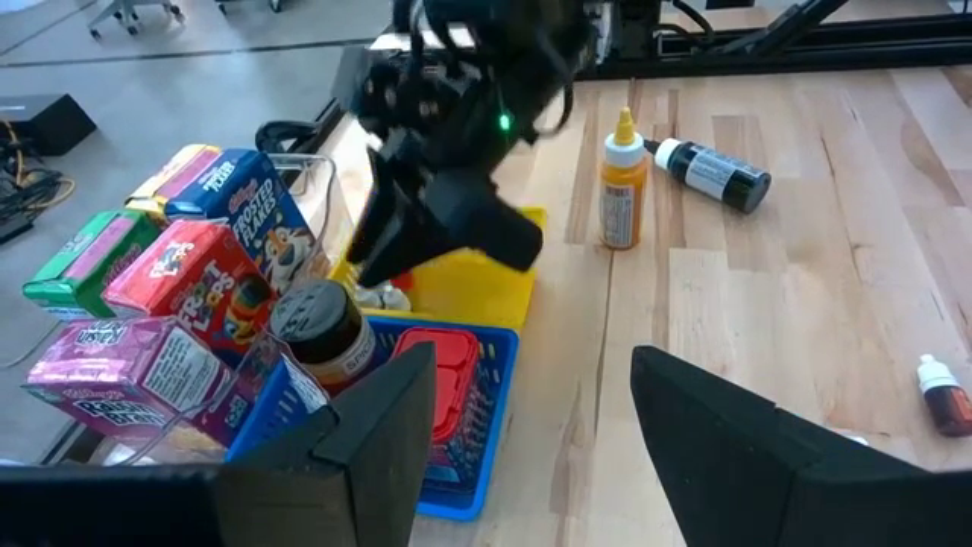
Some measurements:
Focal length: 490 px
**left or right of the gripper, the orange bottle seen at 626,154?**
Right

**How far sideways must you move the gripper to be aligned with the yellow tray seen at 471,290, in millimeters? Roughly is fine.**
27 mm left

**In the tool frame, what's the up/down move from the current aim to the dark bottle seen at 946,397, in millimeters? Roughly is fine.**
101 mm down

**Going 80 mm along the direction the fingers point: short of the red can seen at 463,395 still? Yes or no?**
Yes

**Checking alignment with the red can seen at 463,395: does the arm go left or right?**
Left

**How much further along its pointing direction must the tool tip go to reach the level of the orange bottle seen at 626,154, in millimeters? Roughly is fine.**
About 255 mm

